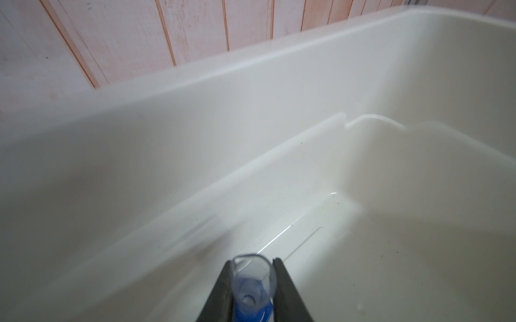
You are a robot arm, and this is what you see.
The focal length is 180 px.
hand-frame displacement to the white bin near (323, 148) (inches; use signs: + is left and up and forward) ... -2, 1, 3
